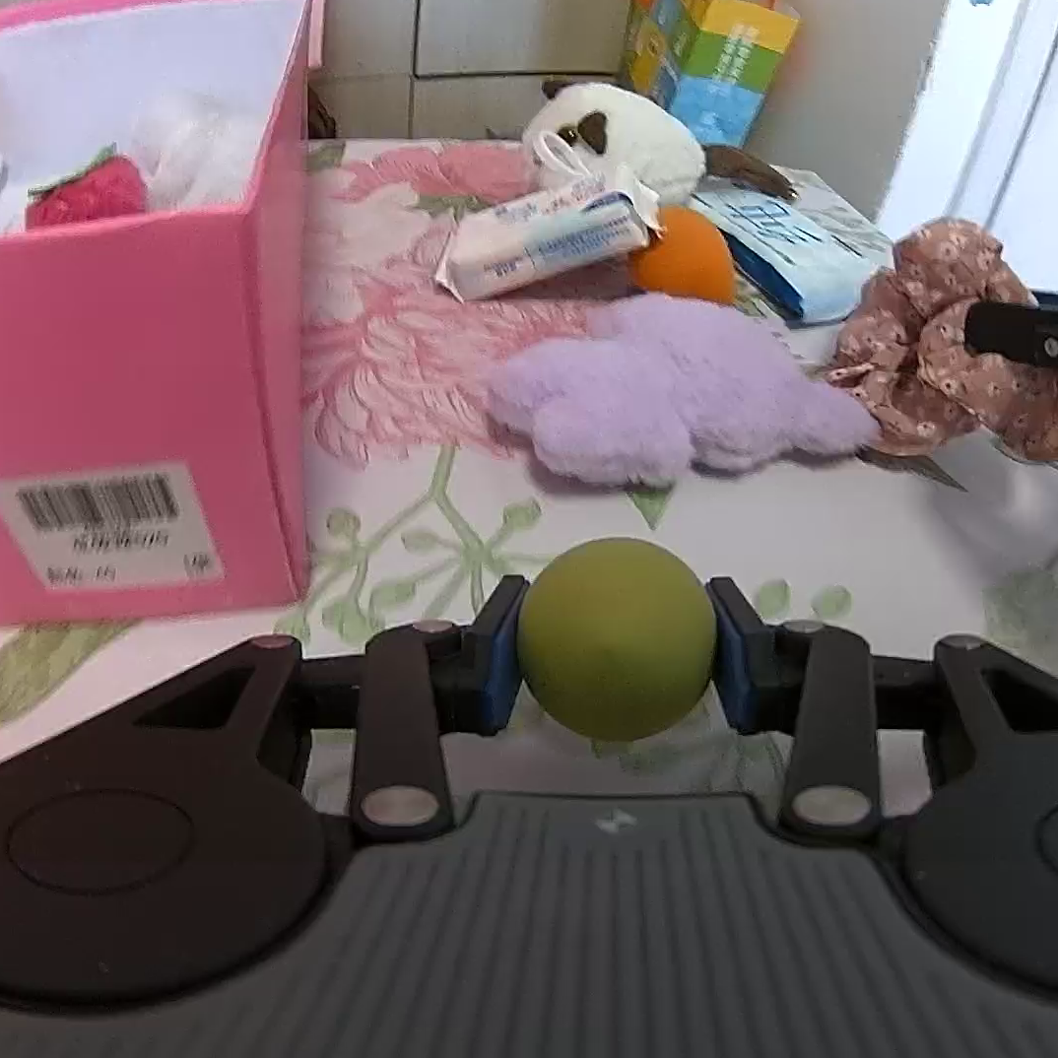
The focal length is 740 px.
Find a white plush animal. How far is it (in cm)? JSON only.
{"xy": [610, 127], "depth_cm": 30.5}
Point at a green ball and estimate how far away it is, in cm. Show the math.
Location: (615, 621)
Opposite edges: (517, 639), (714, 639)
Size in the image = 714 − 517 = 197 px
Actual size ≈ 3.2 cm
Distance from the camera = focal length × actual size ÷ size in the image = 740 × 3.2 ÷ 197 = 12.0 cm
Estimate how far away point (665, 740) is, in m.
0.16
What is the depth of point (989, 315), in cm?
20.7
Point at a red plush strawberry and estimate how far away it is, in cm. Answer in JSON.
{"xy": [111, 189], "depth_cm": 24.9}
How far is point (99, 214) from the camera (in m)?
0.24
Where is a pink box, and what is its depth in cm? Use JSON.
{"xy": [62, 421], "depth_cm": 11.0}
